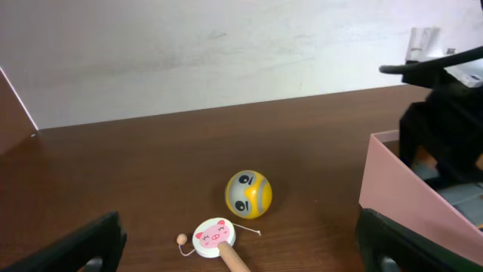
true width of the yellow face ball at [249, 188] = 5.5 cm
